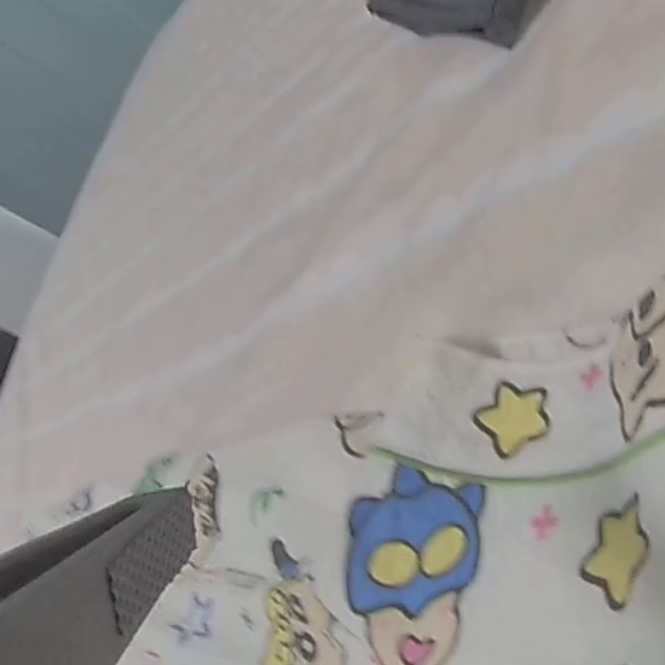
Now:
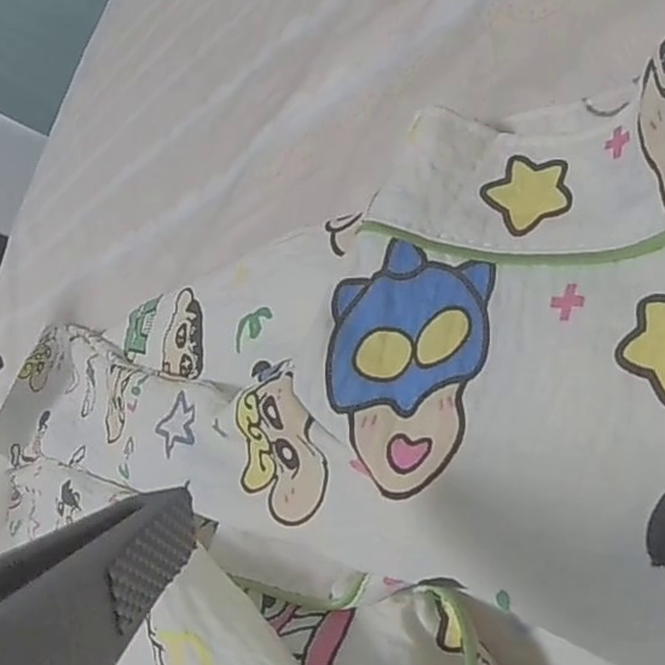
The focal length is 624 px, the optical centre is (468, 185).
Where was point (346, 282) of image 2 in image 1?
[360, 498]
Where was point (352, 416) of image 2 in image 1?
[368, 617]
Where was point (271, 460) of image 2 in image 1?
[290, 652]
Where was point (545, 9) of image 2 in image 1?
[531, 230]
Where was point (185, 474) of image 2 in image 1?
[213, 636]
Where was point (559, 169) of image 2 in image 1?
[540, 396]
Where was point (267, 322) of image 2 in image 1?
[280, 500]
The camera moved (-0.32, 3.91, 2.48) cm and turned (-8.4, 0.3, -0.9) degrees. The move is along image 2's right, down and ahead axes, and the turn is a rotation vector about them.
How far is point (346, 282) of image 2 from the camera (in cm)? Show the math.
In image 1: (360, 498)
Lens distortion: too large to triangulate
Estimated depth ≈ 15.2 cm
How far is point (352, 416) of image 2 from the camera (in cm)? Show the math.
In image 1: (368, 617)
Lens distortion: too large to triangulate
Estimated depth ≈ 13.5 cm
